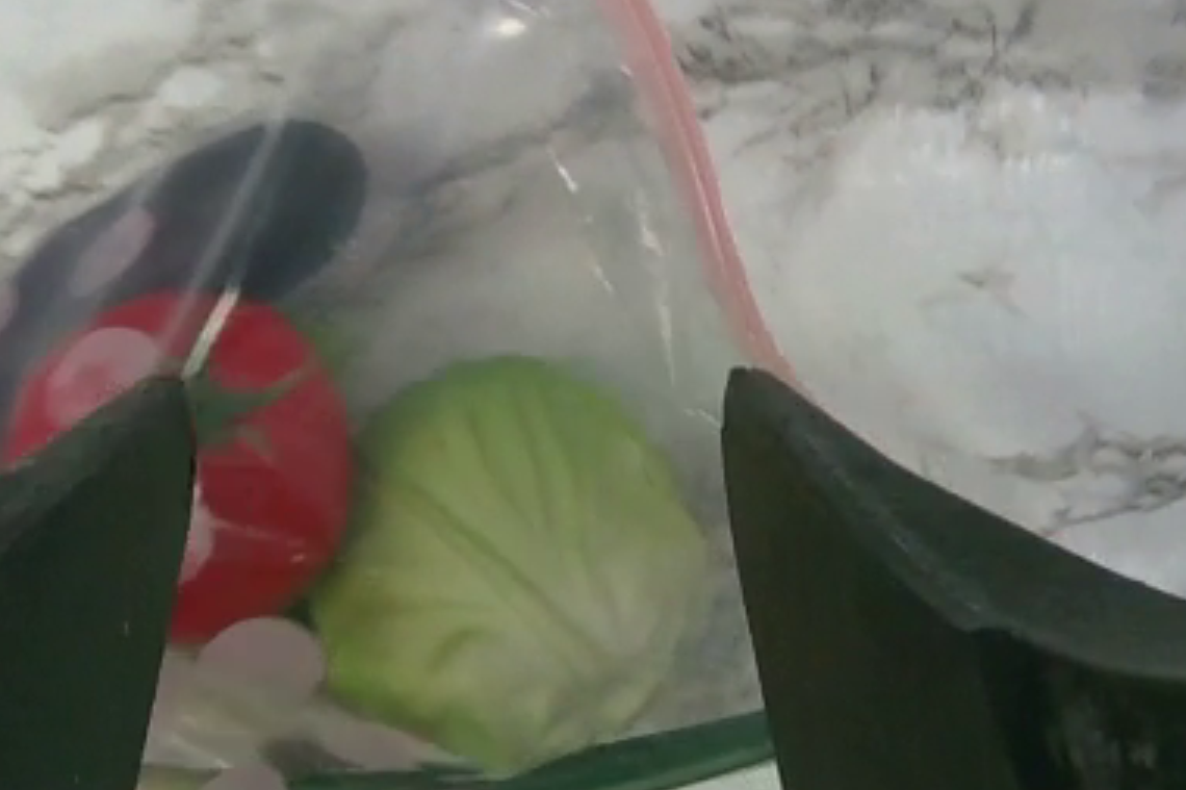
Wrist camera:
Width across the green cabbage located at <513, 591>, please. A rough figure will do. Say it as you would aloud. eighty-one millimetres
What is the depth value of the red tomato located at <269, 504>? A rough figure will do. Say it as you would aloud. two hundred sixty-seven millimetres
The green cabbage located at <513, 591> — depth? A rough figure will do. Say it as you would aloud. two hundred seventy-three millimetres
